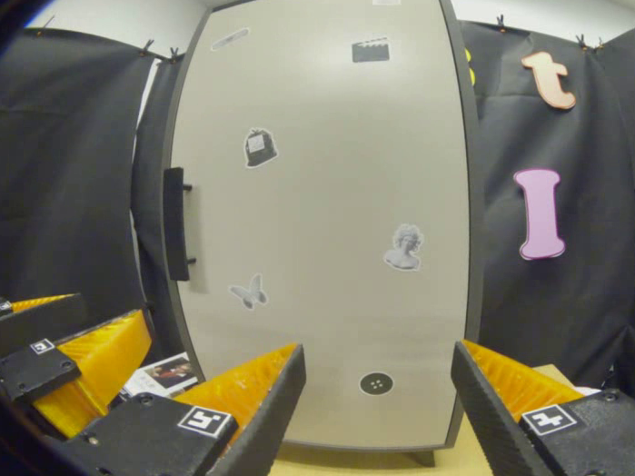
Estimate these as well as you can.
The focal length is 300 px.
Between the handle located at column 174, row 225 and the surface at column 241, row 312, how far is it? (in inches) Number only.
5.5
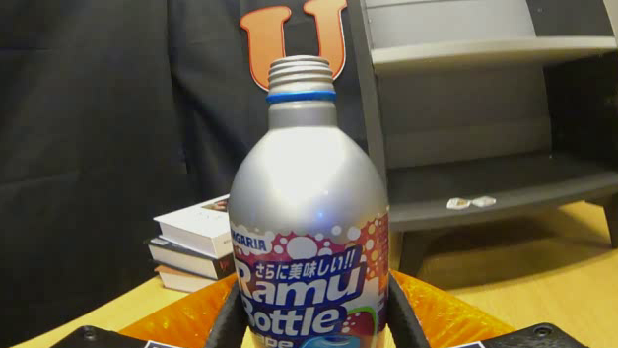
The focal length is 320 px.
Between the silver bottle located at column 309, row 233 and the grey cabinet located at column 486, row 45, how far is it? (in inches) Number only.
11.8
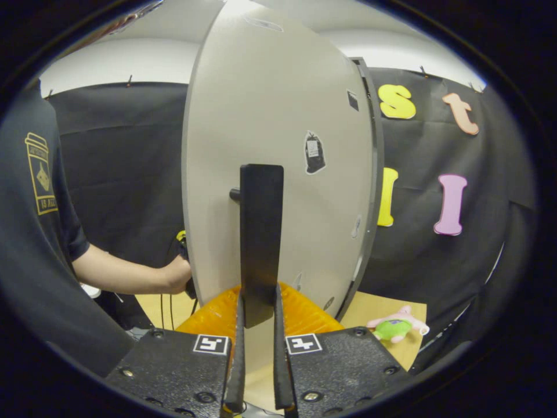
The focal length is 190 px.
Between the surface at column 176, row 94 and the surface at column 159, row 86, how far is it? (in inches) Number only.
5.9
